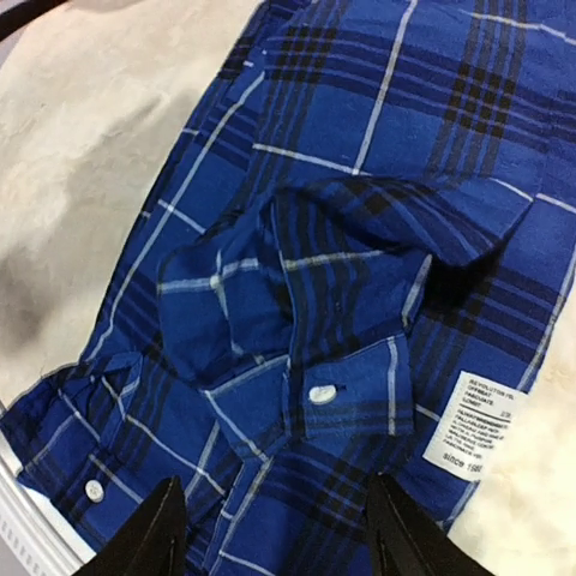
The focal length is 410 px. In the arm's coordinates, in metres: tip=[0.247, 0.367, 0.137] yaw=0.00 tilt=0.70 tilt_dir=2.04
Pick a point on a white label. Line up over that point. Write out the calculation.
White label: at (475, 420)
Where the gripper would land: (351, 428)
Gap right in the picture ~ 0.061 m
Gap up in the picture ~ 0.001 m
Picture right, in the arm's axes = (cos(yaw), sin(yaw)) = (cos(0.00), sin(0.00)) = (1.000, 0.000)
Picture up, in the arm's axes = (-sin(yaw), cos(yaw)) = (0.000, 1.000)
Move = gap right * picture right + gap up * picture up = 0.061 * (1.000, 0.000) + 0.001 * (0.000, 1.000) = (0.061, 0.001) m
New position = tip + move = (0.247, 0.367) + (0.061, 0.001) = (0.308, 0.368) m
Length of the move = sqrt(0.061**2 + 0.001**2) = 0.061 m
Lined up to begin with (within 0.02 m)? 0.061 >= 0.02, so no
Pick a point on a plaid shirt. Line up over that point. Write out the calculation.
Plaid shirt: at (358, 233)
Where the gripper would land: (351, 428)
Gap right in the picture ~ 0.016 m
Gap up in the picture ~ 0.078 m
Picture right, in the arm's axes = (cos(yaw), sin(yaw)) = (cos(0.00), sin(0.00)) = (1.000, 0.000)
Picture up, in the arm's axes = (-sin(yaw), cos(yaw)) = (0.000, 1.000)
Move = gap right * picture right + gap up * picture up = 0.016 * (1.000, 0.000) + 0.078 * (0.000, 1.000) = (0.016, 0.078) m
New position = tip + move = (0.247, 0.367) + (0.016, 0.078) = (0.263, 0.445) m
Length of the move = sqrt(0.016**2 + 0.078**2) = 0.080 m
Lined up to begin with (within 0.02 m)? 0.080 >= 0.02, so no
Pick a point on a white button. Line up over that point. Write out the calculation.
White button: at (321, 395)
Where the gripper would land: (351, 428)
Gap right in the picture ~ -0.012 m
Gap up in the picture ~ 0.018 m
Picture right, in the arm's axes = (cos(yaw), sin(yaw)) = (cos(0.00), sin(0.00)) = (1.000, 0.000)
Picture up, in the arm's axes = (-sin(yaw), cos(yaw)) = (0.000, 1.000)
Move = gap right * picture right + gap up * picture up = -0.012 * (1.000, 0.000) + 0.018 * (0.000, 1.000) = (-0.012, 0.018) m
New position = tip + move = (0.247, 0.367) + (-0.012, 0.018) = (0.235, 0.385) m
Length of the move = sqrt((-0.012)**2 + 0.018**2) = 0.022 m
Lined up to begin with (within 0.02 m)? 0.022 >= 0.02, so no
